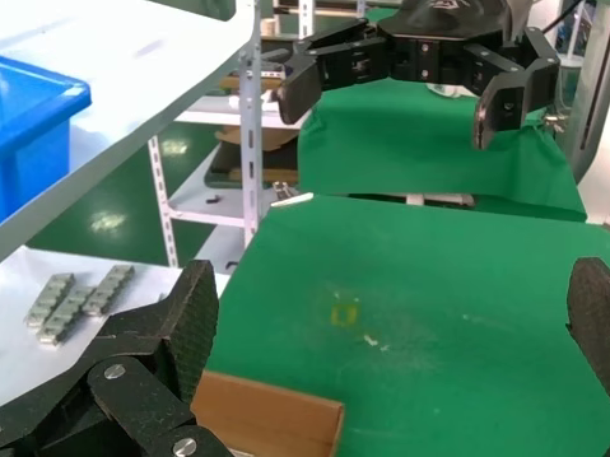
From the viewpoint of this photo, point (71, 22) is 68.7 cm away.
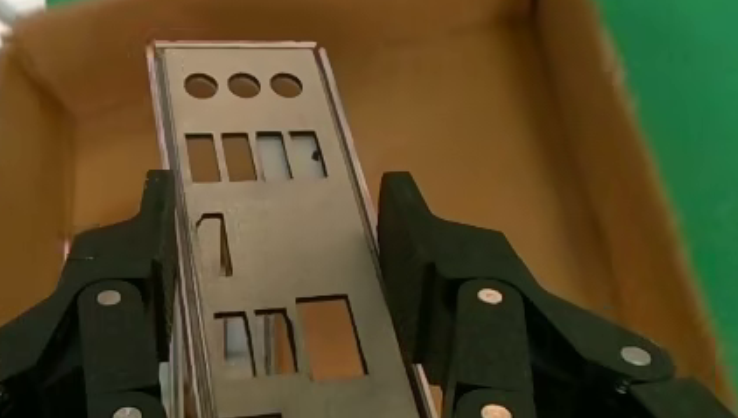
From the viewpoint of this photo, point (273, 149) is 17.7 cm away.
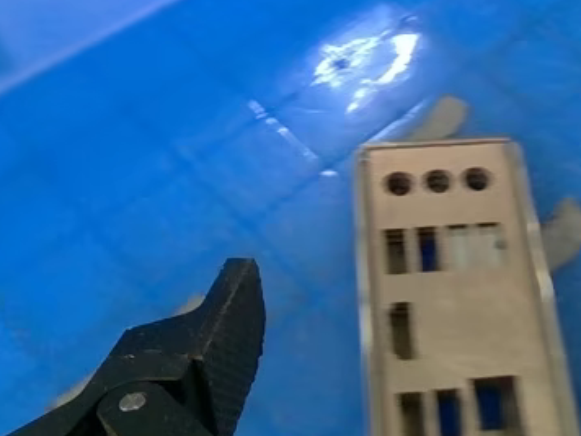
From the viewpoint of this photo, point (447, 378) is 15.4 cm away.
